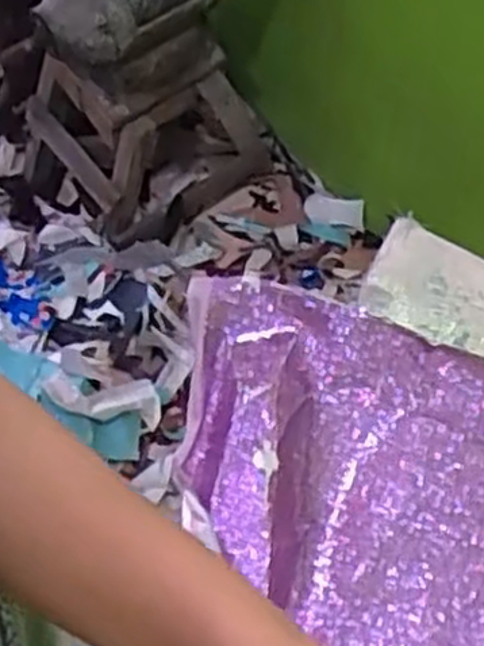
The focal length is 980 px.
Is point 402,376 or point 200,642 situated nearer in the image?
point 200,642

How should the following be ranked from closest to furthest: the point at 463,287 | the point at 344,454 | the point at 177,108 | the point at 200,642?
1. the point at 200,642
2. the point at 344,454
3. the point at 463,287
4. the point at 177,108

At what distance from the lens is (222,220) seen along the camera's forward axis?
1578 millimetres

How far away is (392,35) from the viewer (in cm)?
135.6

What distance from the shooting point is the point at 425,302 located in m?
0.65

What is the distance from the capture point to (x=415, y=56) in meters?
1.35

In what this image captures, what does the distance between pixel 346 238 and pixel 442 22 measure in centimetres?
38.0

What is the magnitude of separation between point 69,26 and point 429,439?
2.399ft

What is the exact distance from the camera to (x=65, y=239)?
1558mm

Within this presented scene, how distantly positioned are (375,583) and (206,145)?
117.3 centimetres

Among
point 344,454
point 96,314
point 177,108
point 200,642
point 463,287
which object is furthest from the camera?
point 96,314

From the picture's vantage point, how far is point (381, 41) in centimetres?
137.3

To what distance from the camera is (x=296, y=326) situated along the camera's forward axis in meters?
0.60

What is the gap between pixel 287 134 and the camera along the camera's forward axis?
1590 mm

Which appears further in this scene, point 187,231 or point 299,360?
point 187,231

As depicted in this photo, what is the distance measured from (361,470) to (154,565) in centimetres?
24.3

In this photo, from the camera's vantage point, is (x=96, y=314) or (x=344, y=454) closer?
(x=344, y=454)

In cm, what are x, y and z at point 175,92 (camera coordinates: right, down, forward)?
(-8.8, -30.3, 127.0)

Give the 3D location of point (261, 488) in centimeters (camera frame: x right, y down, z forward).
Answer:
(1.1, 9.3, 56.1)

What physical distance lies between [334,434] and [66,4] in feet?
2.37

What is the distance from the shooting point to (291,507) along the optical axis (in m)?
0.57

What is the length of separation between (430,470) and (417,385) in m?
0.05

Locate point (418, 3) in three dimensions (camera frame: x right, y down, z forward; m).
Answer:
(0.237, -0.428, 1.289)
